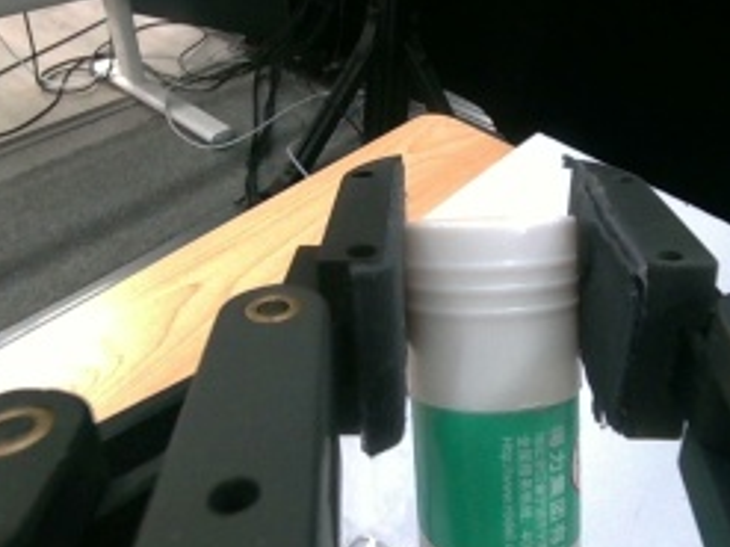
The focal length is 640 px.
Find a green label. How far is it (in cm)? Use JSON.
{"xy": [497, 459], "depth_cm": 10.0}
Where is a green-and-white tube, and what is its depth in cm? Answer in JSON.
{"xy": [492, 267], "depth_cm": 9.8}
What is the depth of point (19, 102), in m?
1.625
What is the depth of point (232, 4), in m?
1.691
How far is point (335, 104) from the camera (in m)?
1.455
